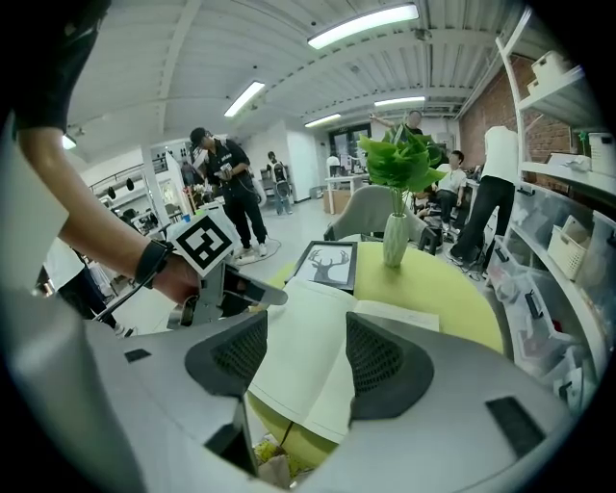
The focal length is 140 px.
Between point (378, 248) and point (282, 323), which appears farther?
point (378, 248)

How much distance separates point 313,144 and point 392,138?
5.426 m

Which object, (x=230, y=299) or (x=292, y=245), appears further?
(x=292, y=245)

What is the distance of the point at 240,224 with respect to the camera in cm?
171.8

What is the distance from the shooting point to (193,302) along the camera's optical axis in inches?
5.95

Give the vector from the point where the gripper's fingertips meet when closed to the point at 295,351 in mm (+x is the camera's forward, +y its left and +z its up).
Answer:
(79, 14, -113)

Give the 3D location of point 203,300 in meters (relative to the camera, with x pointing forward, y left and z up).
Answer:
(0.151, 0.132, -0.075)

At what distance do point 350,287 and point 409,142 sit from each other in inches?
10.75

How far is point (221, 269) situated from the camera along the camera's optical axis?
0.535ft

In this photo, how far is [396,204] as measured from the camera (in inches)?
10.59

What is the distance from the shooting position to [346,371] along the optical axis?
0.506 ft

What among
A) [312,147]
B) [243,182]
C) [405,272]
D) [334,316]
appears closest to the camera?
[334,316]

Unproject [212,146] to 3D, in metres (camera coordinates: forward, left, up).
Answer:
(1.169, 0.997, 0.978)

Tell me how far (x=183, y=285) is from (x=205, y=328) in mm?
134

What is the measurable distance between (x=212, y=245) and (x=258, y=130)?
560.9 centimetres

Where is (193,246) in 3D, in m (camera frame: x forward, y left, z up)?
(0.145, 0.136, -0.006)

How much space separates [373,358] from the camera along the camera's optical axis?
73 mm

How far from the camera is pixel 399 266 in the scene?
0.325 meters

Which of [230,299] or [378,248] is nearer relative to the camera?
[230,299]

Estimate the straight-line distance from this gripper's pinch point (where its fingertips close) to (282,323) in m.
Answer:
0.151

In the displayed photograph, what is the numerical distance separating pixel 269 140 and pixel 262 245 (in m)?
4.088

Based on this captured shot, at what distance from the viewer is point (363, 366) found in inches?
3.18

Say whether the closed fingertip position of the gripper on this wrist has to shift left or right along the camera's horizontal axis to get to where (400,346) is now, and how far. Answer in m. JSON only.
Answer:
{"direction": "right", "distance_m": 0.055}

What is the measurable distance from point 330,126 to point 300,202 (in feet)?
10.771

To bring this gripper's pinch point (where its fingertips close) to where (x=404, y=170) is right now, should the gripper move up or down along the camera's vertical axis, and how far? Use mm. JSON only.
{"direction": "up", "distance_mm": 160}

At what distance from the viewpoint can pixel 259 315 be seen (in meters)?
0.099

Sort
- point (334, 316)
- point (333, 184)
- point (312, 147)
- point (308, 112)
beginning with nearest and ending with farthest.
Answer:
point (334, 316)
point (333, 184)
point (308, 112)
point (312, 147)
